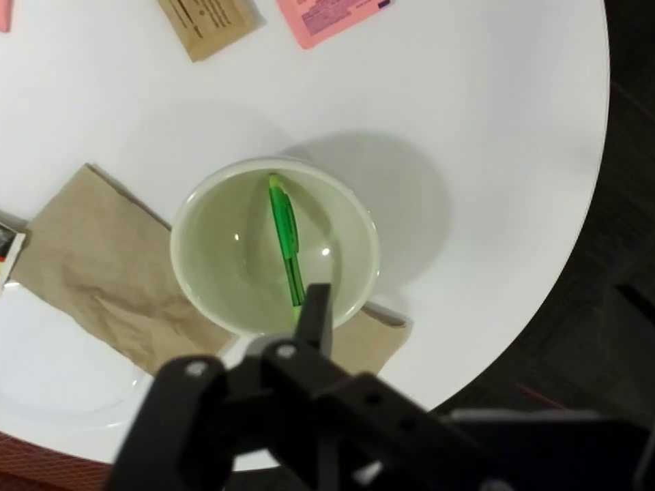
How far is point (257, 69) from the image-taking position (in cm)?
32.8

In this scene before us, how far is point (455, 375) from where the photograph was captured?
0.47m

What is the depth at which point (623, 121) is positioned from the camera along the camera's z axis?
3.818 ft

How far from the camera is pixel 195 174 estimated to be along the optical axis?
0.36 metres

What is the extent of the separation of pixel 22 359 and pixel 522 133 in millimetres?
437

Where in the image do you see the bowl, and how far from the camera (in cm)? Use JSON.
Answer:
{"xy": [204, 239], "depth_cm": 34.6}

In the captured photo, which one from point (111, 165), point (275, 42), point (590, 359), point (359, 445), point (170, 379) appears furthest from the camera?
point (590, 359)

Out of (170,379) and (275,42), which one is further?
(275,42)

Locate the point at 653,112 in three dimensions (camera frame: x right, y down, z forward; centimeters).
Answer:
(79.0, -32.3, 115.2)

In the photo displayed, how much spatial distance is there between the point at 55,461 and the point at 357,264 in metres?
0.77

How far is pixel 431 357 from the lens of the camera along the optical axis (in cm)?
45.5

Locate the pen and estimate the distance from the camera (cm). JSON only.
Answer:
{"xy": [284, 221], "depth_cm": 35.1}

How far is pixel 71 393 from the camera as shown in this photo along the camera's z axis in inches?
18.00

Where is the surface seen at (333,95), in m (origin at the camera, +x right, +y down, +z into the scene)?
(0.005, -0.101, 0.336)

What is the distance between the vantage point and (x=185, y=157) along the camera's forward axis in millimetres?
355

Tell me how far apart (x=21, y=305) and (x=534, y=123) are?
0.41 m

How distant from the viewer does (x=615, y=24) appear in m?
1.06

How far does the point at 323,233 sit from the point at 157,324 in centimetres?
14.9

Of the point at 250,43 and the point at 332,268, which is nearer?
the point at 250,43
